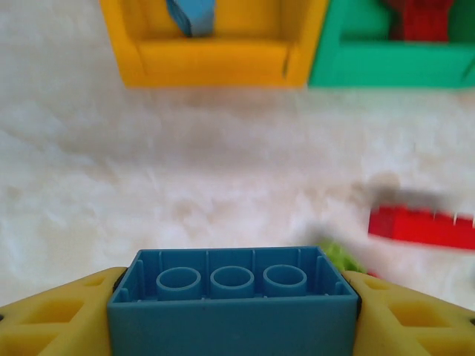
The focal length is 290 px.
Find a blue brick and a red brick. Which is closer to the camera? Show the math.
Blue brick: pixel (232, 303), depth ≈ 7.0 cm
Red brick: pixel (422, 226), depth ≈ 19.2 cm
Compare the depths: 7.0 < 19.2
Closer: blue brick
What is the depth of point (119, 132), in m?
0.21
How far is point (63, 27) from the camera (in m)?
0.21
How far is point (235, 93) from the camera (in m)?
0.22
